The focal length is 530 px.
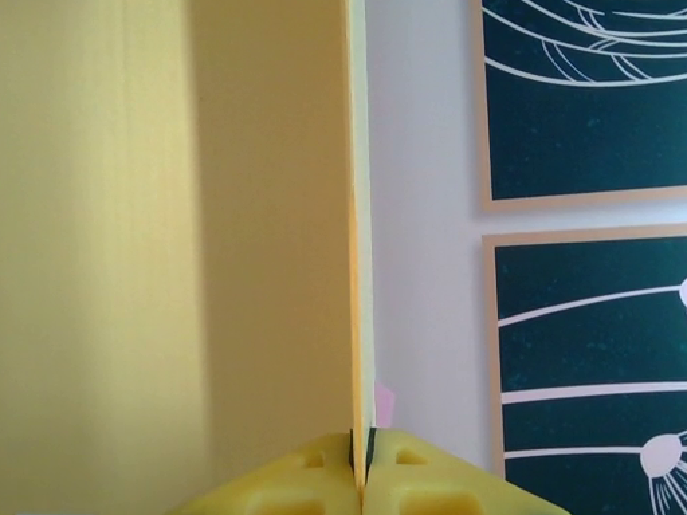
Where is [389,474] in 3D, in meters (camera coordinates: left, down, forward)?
(-0.006, 0.030, 0.073)

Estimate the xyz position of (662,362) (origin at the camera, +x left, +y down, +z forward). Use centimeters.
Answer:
(-28.0, 9.2, 45.6)

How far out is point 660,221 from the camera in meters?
0.454

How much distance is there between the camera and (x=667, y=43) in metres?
0.449

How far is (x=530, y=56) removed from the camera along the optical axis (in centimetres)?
48.2

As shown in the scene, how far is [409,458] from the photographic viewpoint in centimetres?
7.9

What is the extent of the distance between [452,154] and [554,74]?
113 millimetres

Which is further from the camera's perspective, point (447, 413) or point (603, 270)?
point (447, 413)

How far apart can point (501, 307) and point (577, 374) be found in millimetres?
91

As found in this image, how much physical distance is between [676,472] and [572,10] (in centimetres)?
42.0

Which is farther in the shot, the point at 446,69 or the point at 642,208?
the point at 446,69

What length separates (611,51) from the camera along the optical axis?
46.2cm

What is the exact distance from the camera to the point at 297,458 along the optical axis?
79mm

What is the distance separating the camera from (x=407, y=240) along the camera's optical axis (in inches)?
20.42

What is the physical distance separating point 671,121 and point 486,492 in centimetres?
48.6

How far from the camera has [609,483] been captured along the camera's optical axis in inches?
18.55

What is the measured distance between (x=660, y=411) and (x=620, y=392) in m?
0.036

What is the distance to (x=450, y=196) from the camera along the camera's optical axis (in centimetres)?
50.6

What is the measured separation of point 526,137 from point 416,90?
11.3 centimetres

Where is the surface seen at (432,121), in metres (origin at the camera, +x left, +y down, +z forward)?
(-0.085, -0.130, 0.509)

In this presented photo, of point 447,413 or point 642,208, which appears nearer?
point 642,208
